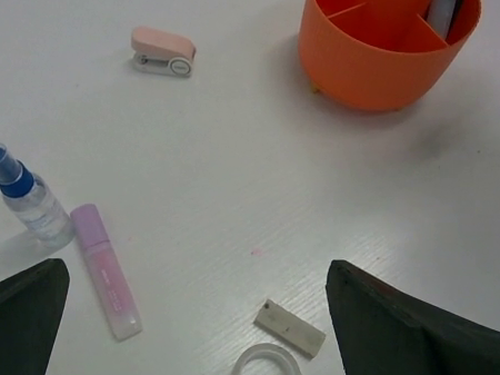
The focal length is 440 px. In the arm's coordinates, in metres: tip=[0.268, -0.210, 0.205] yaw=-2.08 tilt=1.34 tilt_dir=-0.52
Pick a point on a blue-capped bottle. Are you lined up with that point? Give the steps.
Blue-capped bottle: at (29, 198)
Spot straight below the gripper: (203, 359)
Offset right in the picture ≈ -0.119 m
Offset up in the picture ≈ 0.095 m
Picture right, in the arm's axes = (cos(yaw), sin(yaw)) = (cos(-2.08), sin(-2.08)) = (-0.487, -0.873)
Picture up, in the arm's axes = (-sin(yaw), cos(yaw)) = (0.873, -0.487)
Move = offset right · picture right + offset up · picture up = -0.119 · (-0.487, -0.873) + 0.095 · (0.873, -0.487) = (0.141, 0.058) m
Target = tip + move = (0.268, -0.210) + (0.141, 0.058) = (0.409, -0.152) m
Length of the move = √(0.141² + 0.058²) = 0.152 m
Lined up (within 0.02 m)? 0.152 ≥ 0.02, so no
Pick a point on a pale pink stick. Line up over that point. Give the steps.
Pale pink stick: at (106, 286)
Spot straight below the gripper: (203, 359)
Offset right in the picture ≈ -0.079 m
Offset up in the picture ≈ 0.057 m
Picture right, in the arm's axes = (cos(yaw), sin(yaw)) = (cos(-2.08), sin(-2.08)) = (-0.487, -0.873)
Picture up, in the arm's axes = (-sin(yaw), cos(yaw)) = (0.873, -0.487)
Move = offset right · picture right + offset up · picture up = -0.079 · (-0.487, -0.873) + 0.057 · (0.873, -0.487) = (0.088, 0.041) m
Target = tip + move = (0.268, -0.210) + (0.088, 0.041) = (0.356, -0.169) m
Length of the move = √(0.088² + 0.041²) = 0.097 m
Lined up before moving (within 0.02 m)? 0.097 ≥ 0.02, so no
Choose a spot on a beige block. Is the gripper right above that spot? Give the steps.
Beige block: at (289, 328)
Spot straight below the gripper: (203, 359)
Offset right in the picture ≈ 0.068 m
Offset up in the picture ≈ 0.022 m
Picture right, in the arm's axes = (cos(yaw), sin(yaw)) = (cos(-2.08), sin(-2.08)) = (-0.487, -0.873)
Picture up, in the arm's axes = (-sin(yaw), cos(yaw)) = (0.873, -0.487)
Move = offset right · picture right + offset up · picture up = 0.068 · (-0.487, -0.873) + 0.022 · (0.873, -0.487) = (-0.014, -0.070) m
Target = tip + move = (0.268, -0.210) + (-0.014, -0.070) = (0.254, -0.280) m
Length of the move = √((-0.014)² + (-0.070)²) = 0.071 m
Lined up (within 0.02 m)? 0.071 ≥ 0.02, so no
